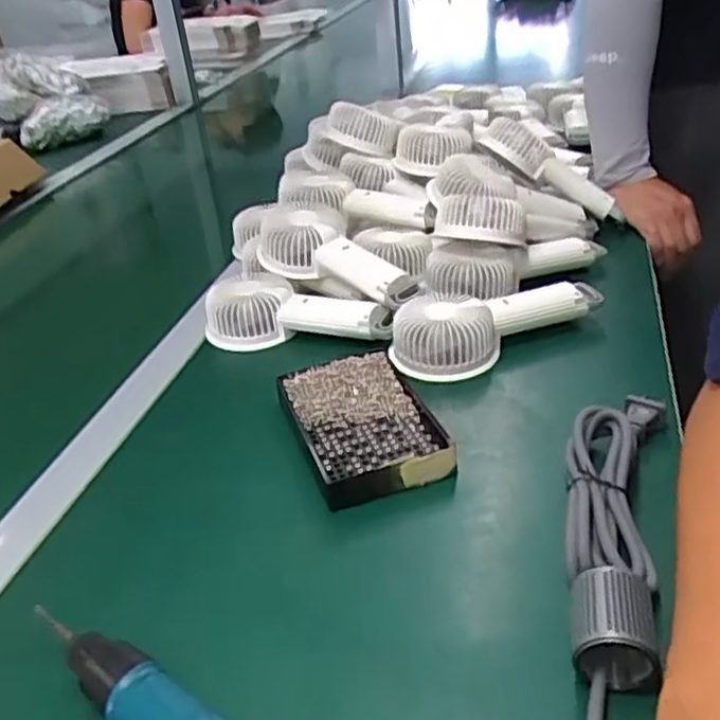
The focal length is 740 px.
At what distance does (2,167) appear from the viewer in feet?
3.196

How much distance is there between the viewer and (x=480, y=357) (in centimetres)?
58.5

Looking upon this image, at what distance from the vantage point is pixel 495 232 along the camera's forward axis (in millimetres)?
658

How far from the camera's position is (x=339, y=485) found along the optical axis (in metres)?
0.462

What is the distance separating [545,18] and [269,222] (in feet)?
6.559

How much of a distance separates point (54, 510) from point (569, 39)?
245.3 centimetres

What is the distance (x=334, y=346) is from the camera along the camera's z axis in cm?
63.0

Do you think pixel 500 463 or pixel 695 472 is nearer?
pixel 695 472

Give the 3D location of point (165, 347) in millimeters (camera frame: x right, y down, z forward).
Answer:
(-175, -11, 665)

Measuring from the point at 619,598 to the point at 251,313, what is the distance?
1.293 ft

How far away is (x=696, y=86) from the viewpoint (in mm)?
816

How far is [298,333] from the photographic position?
65.2cm

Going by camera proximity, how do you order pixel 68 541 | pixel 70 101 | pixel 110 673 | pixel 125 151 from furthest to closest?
pixel 125 151 > pixel 70 101 > pixel 68 541 > pixel 110 673

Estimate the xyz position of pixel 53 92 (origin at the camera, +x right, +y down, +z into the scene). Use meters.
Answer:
(-0.501, -0.437, 1.208)

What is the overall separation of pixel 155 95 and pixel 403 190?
76.7 centimetres

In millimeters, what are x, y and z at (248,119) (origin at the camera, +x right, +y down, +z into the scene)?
(-278, -600, 1840)

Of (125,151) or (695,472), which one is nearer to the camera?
(695,472)

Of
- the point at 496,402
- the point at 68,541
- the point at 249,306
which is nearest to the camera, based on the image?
the point at 68,541

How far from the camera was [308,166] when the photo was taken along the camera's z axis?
2.940 feet

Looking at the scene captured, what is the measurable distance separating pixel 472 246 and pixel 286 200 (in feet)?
0.647

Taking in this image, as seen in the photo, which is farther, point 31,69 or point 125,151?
point 125,151

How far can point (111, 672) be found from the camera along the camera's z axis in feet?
1.157

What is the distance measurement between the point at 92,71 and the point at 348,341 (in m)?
1.065
